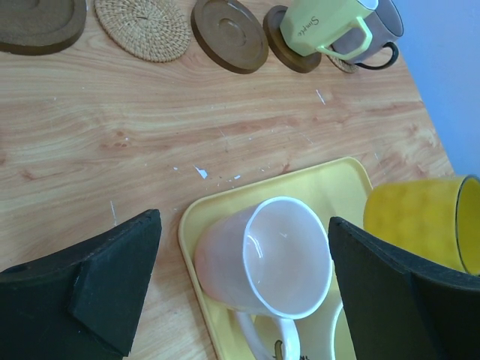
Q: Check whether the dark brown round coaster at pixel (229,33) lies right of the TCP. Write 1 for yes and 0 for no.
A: 0
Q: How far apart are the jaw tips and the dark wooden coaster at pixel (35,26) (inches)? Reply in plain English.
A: Straight-line range from the fingertips to the dark wooden coaster at pixel (35,26): 9.5 in.
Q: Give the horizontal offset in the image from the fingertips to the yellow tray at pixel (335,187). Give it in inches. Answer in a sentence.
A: With respect to the gripper tips, the lateral displacement of the yellow tray at pixel (335,187) is 4.8 in to the right.
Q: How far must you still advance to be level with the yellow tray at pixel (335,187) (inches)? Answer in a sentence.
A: Only counting the approach direction, the yellow tray at pixel (335,187) is forward of the fingertip plane by 6.9 in.
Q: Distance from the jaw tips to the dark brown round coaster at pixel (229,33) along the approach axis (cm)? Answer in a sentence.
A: The gripper's remaining advance to be level with the dark brown round coaster at pixel (229,33) is 29.9 cm.
